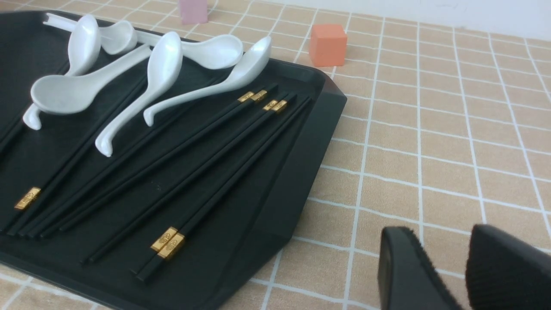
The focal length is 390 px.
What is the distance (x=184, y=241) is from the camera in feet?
0.917

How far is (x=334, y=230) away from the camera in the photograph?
0.294 m

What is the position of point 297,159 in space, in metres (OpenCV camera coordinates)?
(0.011, -0.002, 0.320)

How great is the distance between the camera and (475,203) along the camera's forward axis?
0.319 meters

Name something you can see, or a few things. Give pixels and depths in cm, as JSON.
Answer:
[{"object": "tray", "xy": [280, 193], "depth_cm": 29.1}]

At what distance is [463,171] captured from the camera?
1.144 ft

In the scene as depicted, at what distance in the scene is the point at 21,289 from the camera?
0.836 ft

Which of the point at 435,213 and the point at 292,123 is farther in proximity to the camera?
the point at 292,123

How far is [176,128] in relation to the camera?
0.374 meters

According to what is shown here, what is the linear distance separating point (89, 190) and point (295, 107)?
8.09 inches

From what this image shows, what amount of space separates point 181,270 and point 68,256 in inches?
3.18

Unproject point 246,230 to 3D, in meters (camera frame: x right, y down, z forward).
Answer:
(-0.028, 0.051, 0.289)

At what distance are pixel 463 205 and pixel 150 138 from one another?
0.904ft

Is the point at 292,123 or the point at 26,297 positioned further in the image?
the point at 292,123

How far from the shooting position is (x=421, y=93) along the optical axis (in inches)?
17.45

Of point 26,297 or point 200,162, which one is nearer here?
point 26,297

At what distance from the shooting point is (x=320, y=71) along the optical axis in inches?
17.36

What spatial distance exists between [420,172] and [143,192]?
23.6cm
